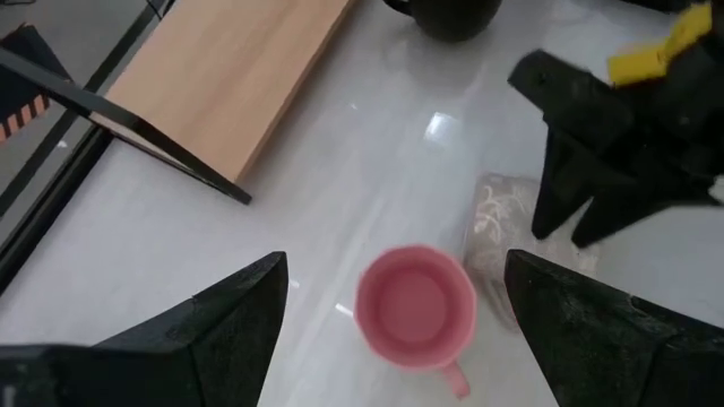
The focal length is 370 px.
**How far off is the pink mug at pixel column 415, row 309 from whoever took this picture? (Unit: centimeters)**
30.9 centimeters from the camera.

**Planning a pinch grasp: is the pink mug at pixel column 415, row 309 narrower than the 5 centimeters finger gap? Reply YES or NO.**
NO

